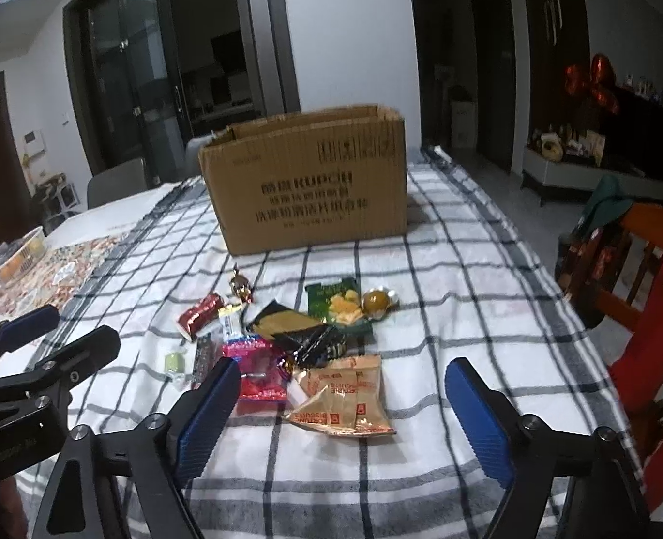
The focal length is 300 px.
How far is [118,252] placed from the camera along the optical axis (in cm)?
48.1

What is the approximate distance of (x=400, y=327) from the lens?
256 millimetres

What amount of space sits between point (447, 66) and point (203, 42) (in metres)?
3.01

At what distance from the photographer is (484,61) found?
2.37 metres

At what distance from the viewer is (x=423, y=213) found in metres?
0.42

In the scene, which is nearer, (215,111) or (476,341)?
(476,341)

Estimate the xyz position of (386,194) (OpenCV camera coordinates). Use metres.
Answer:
(0.063, -0.087, 0.335)

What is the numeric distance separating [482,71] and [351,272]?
348.8 centimetres

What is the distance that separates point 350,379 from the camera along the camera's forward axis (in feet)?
0.59

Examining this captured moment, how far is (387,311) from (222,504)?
217 mm

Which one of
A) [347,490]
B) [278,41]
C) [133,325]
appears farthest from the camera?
[278,41]

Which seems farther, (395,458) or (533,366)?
(533,366)

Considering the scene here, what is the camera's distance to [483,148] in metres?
2.91

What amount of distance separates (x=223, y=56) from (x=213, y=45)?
8.76 inches

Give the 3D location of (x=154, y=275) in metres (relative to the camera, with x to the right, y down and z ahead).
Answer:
(-0.264, 0.007, 0.388)

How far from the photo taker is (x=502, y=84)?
213.3 cm

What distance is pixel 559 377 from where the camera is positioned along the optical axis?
178mm
